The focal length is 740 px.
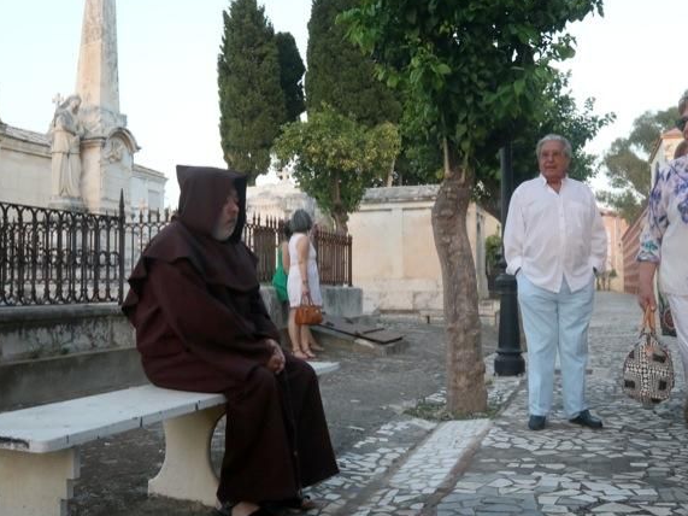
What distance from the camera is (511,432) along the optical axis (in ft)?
17.5

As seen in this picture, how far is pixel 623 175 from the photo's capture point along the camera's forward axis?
64.4 metres

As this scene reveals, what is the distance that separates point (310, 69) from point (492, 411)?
31280mm

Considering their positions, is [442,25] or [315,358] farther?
[315,358]

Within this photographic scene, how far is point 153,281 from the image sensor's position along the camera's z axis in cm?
366

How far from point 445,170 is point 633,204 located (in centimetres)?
6157

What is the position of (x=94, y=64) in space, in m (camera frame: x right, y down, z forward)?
(-6.19, -4.80, 18.34)

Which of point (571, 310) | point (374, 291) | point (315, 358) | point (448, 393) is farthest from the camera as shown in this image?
point (374, 291)

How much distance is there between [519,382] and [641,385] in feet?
10.7

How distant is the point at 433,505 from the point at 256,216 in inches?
333

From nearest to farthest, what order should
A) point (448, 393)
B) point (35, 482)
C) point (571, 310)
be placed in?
point (35, 482), point (571, 310), point (448, 393)

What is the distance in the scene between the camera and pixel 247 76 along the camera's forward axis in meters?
37.7

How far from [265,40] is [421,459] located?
36.5 m

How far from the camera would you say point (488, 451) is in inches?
187

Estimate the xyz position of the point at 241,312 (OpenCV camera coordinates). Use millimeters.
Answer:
(-542, 290, 3927)

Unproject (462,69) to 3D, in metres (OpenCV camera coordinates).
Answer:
(0.94, -1.50, 5.91)

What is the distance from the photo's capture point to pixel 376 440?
550cm

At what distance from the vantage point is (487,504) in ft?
11.9

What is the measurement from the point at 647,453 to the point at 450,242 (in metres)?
2.41

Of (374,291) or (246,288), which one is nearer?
(246,288)

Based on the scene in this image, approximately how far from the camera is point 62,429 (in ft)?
9.09

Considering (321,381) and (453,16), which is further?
(321,381)

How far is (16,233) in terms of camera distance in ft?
27.9
